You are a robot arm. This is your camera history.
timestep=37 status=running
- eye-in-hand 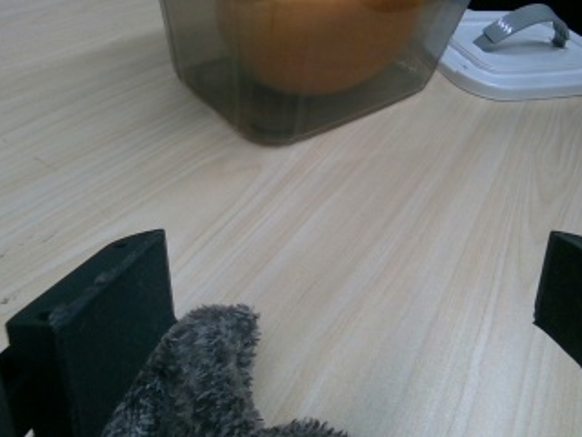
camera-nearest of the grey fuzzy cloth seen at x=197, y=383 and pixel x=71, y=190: the grey fuzzy cloth seen at x=197, y=383
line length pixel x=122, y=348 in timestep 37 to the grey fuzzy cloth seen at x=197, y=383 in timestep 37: 1.7 inches
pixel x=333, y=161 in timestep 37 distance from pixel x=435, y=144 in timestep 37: 3.3 inches
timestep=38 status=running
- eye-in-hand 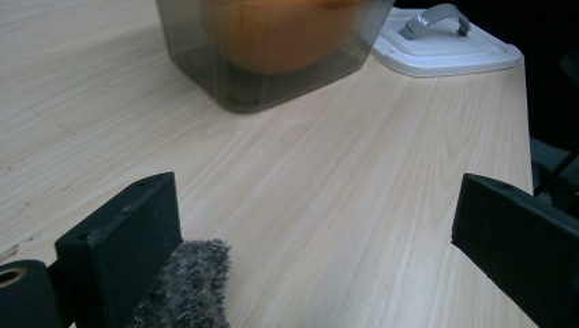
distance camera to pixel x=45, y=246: 6.1 inches
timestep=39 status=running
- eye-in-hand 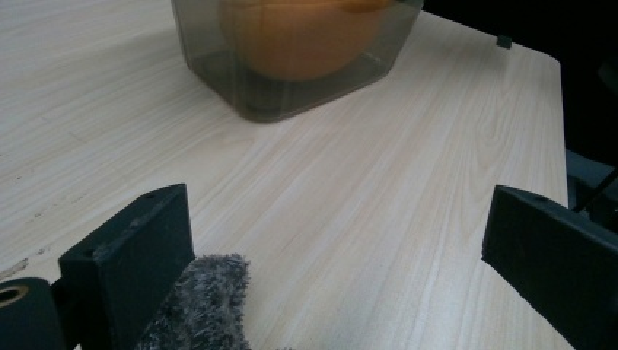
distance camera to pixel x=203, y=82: 11.2 inches
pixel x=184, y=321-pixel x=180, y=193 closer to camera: pixel x=180, y=193
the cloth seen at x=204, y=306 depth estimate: 4.6 inches
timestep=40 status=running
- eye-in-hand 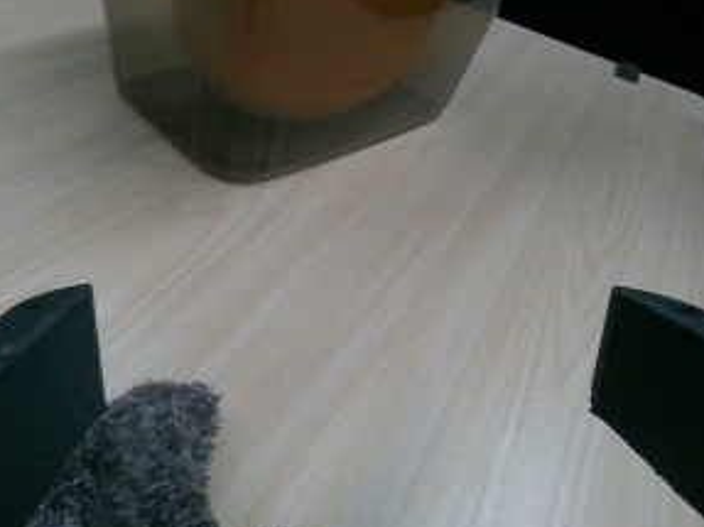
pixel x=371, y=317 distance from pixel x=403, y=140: 6.0 inches
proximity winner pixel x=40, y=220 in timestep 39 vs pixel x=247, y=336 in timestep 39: pixel x=247, y=336 in timestep 39
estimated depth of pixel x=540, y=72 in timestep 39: 16.7 inches
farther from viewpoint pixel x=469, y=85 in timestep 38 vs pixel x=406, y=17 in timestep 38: pixel x=406, y=17 in timestep 38
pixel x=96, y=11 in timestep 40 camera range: 14.6 inches
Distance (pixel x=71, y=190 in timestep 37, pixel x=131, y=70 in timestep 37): 5.3 inches
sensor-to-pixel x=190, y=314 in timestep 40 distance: 7.9 inches
